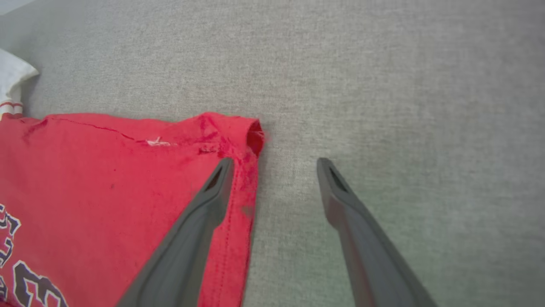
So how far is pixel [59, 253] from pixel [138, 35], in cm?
~20.2 centimeters
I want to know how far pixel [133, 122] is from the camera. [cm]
~16.2 centimeters
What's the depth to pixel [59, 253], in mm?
~160 millimeters
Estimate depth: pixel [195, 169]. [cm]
~13.7 centimeters
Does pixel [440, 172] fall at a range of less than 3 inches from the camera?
no
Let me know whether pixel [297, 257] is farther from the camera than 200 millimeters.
no
